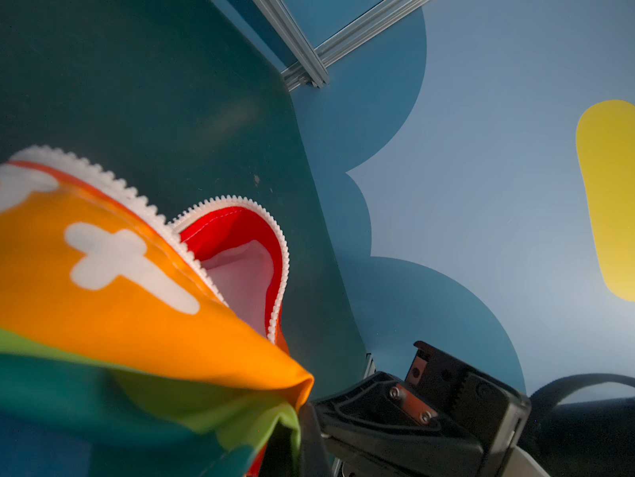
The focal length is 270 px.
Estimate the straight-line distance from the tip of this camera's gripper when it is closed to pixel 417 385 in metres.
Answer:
0.116

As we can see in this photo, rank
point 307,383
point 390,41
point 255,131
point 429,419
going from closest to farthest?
point 307,383, point 429,419, point 255,131, point 390,41

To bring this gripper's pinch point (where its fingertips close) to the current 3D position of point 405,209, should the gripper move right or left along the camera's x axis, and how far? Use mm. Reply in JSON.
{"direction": "right", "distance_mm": 217}

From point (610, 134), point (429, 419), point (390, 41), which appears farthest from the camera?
point (390, 41)

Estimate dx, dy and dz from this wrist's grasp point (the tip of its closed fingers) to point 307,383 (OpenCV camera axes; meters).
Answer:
(0.006, -0.006, 0.012)

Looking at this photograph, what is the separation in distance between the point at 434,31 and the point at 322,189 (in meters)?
0.376

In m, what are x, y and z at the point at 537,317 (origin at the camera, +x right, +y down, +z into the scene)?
(0.466, 0.160, 0.607)

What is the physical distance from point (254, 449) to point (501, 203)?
2.241 ft

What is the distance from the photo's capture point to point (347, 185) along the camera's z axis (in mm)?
710

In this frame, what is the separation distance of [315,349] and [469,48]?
24.76 inches

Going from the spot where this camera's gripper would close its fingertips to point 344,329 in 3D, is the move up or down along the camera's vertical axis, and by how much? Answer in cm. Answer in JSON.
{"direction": "down", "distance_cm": 14.0}

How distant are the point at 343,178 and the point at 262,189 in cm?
33.2

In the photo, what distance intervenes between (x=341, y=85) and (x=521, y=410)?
69.8 centimetres

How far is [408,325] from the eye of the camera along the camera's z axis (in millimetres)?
698

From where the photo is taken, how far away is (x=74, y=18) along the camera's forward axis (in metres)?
0.210

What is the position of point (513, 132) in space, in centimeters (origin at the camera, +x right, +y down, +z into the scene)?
(38.4, -19.1, 59.1)

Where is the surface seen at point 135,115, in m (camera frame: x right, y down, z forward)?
(-0.166, -0.104, 0.238)

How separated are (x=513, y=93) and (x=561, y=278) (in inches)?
14.03

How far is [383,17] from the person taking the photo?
2.030 feet

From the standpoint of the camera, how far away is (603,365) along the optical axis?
577mm

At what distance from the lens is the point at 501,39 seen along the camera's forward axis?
0.584 m

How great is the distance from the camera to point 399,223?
26.75 inches

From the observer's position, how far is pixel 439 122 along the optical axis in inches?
24.85

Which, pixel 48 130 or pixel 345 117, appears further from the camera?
pixel 345 117

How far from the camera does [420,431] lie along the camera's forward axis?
128 mm

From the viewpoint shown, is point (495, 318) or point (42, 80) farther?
point (495, 318)

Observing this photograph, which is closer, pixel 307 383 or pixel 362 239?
pixel 307 383
